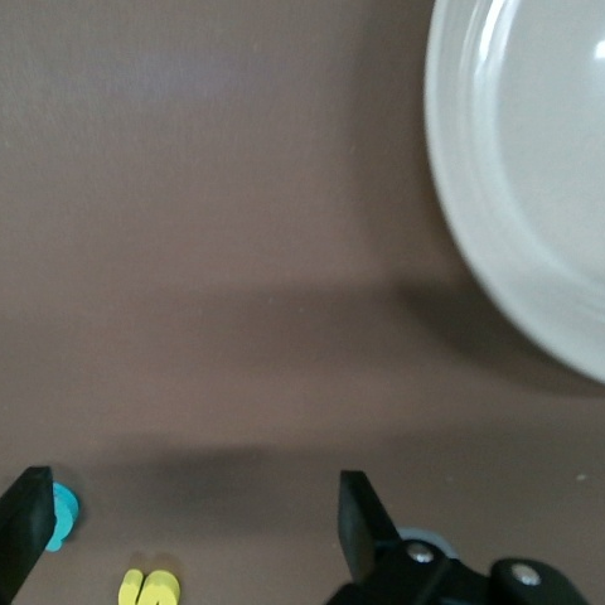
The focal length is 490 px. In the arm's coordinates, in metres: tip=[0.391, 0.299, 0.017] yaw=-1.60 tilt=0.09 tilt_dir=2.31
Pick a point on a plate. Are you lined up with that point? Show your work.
Plate: pixel (530, 76)
Where the gripper would land: (208, 444)
Gap right in the image ≈ 0.105 m
Gap up in the image ≈ 0.130 m
Image right, in the arm's axes = (cos(yaw), sin(yaw)) = (cos(-1.60), sin(-1.60)) = (-0.029, -1.000)
Image up, in the arm's axes = (-sin(yaw), cos(yaw)) = (1.000, -0.029)
Move = gap right × image right + gap up × image up = 0.105 × (-0.029, -1.000) + 0.130 × (1.000, -0.029) = (0.127, -0.109) m
New position = tip + move = (0.391, 0.299) + (0.127, -0.109) = (0.518, 0.190) m
Distance to move = √(0.127² + (-0.109)²) = 0.167 m
Lined up (within 0.02 m)? 0.167 ≥ 0.02, so no
